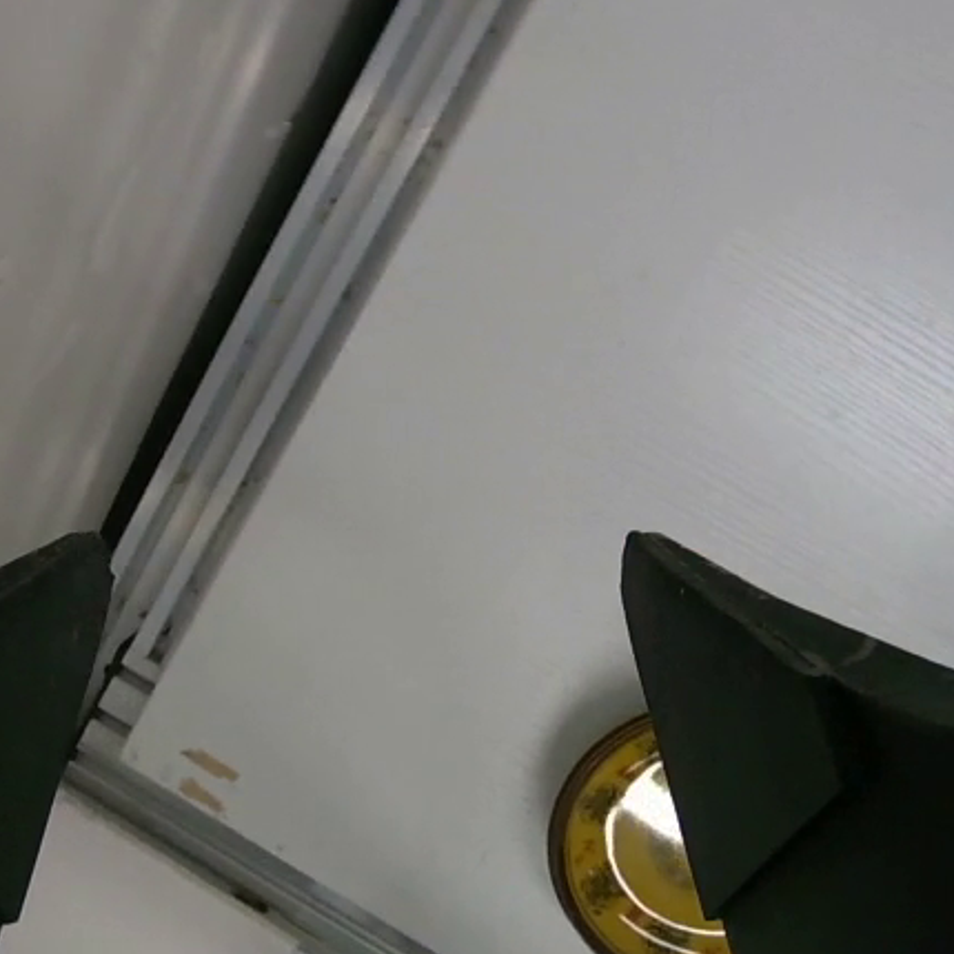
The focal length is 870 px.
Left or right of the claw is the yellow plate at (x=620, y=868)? right
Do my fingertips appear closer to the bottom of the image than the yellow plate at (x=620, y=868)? no
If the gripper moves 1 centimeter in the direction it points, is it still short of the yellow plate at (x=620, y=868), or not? yes
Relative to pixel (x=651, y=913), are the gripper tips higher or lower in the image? higher
